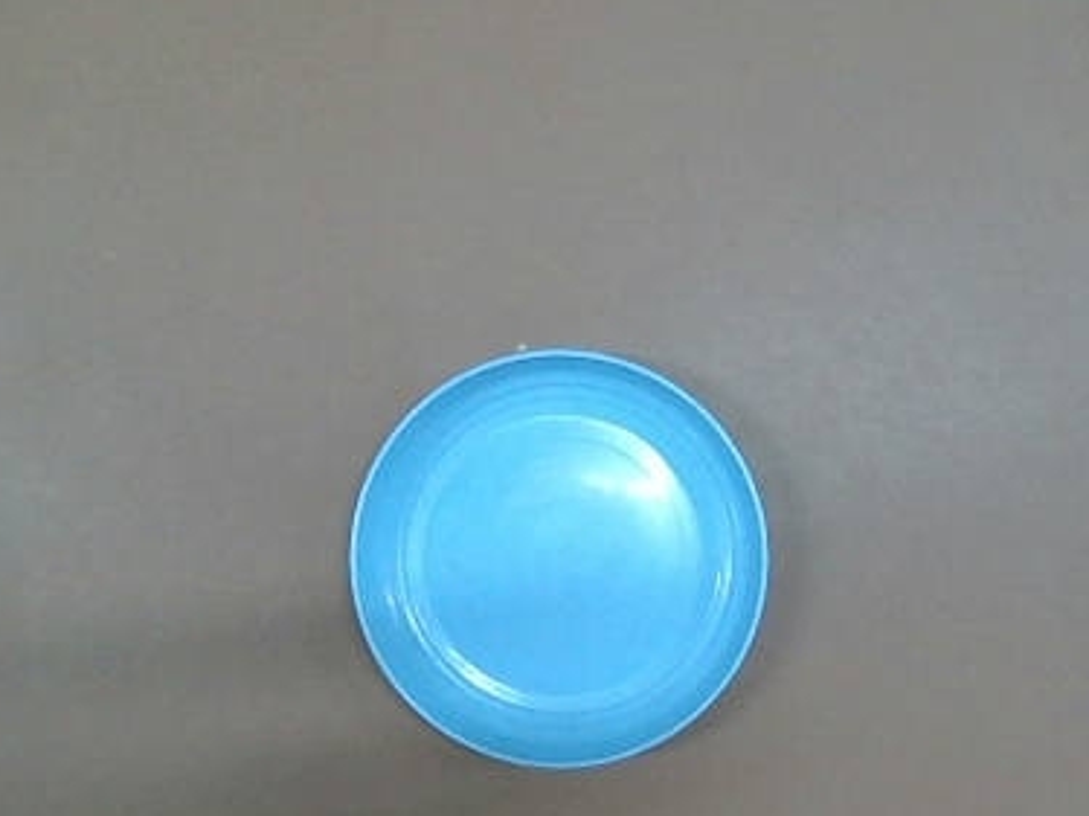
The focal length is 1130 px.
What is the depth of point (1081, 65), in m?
0.54
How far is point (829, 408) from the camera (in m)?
0.55
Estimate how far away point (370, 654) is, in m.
0.56
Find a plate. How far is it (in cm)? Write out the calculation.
Pixel: (556, 518)
Edges: (352, 560), (768, 560)
Apparent span = 768 - 352 = 416 px
Physical span ≈ 19.8 cm
Depth = focal length × physical span / apparent span = 1130 × 19.8 / 416 = 53.8 cm
